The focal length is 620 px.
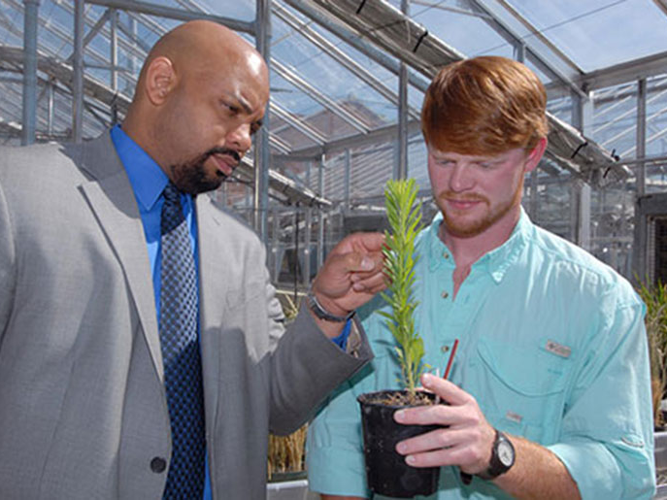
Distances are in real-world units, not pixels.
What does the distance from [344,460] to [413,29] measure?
18.1 ft

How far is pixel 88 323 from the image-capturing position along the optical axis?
105 cm

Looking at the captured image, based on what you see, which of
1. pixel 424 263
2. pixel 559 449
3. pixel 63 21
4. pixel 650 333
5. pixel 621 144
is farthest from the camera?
pixel 621 144

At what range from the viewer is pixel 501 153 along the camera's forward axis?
108 centimetres

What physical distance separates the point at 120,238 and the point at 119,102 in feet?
18.9

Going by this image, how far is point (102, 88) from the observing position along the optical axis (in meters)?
6.36

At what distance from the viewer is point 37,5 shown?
16.7 ft

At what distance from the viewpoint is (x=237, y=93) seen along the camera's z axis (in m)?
1.21

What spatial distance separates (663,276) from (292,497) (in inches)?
258

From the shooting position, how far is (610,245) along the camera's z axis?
7537 mm

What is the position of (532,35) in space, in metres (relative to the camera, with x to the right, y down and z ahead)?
(2.30, -2.48, 7.21)

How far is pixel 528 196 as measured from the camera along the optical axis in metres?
7.44

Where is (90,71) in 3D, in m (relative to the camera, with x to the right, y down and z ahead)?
(-2.54, -1.87, 6.46)

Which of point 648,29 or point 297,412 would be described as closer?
point 297,412

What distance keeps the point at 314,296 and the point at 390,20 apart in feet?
17.3

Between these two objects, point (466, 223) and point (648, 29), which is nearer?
point (466, 223)

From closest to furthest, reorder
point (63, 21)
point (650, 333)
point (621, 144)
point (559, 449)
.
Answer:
point (559, 449)
point (650, 333)
point (63, 21)
point (621, 144)

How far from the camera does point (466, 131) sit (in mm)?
1056

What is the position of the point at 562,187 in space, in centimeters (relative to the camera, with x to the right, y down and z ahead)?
(275, -75, 750)

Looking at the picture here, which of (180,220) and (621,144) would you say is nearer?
(180,220)

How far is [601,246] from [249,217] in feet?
14.2

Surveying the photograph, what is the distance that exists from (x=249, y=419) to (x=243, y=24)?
5.38 metres

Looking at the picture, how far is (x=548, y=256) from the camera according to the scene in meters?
1.18
